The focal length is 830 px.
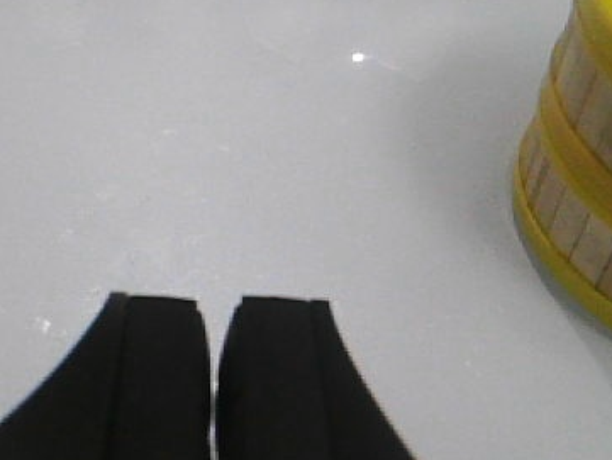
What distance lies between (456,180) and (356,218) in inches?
2.63

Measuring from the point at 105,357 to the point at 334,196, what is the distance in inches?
14.96

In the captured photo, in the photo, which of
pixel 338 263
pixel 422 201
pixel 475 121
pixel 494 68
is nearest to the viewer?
pixel 338 263

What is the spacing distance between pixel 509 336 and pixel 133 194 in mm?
209

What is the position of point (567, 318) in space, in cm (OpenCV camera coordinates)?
(12.5, 4.2, 42.6)

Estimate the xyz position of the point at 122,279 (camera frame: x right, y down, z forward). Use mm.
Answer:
(-93, 25, 420)

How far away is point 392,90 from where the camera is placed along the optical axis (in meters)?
0.537

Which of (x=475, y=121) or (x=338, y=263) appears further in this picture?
(x=475, y=121)

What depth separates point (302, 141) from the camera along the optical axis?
49.9 centimetres

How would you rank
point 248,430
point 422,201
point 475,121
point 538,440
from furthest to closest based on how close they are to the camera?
1. point 475,121
2. point 422,201
3. point 538,440
4. point 248,430

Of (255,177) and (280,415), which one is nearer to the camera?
(280,415)

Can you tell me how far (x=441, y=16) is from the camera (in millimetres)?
597

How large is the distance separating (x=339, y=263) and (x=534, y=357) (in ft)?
0.333

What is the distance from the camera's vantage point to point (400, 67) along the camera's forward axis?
555mm

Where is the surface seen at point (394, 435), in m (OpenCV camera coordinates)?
(0.009, 0.021, 0.089)

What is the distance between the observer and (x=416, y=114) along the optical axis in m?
0.523

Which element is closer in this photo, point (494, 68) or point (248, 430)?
point (248, 430)

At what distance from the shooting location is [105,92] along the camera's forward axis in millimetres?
516

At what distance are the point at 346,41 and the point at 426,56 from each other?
0.054 m

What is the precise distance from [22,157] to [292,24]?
21.6cm

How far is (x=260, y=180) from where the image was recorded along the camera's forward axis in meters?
0.475

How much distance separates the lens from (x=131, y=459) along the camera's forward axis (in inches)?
3.19

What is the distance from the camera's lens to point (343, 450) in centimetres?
8.6
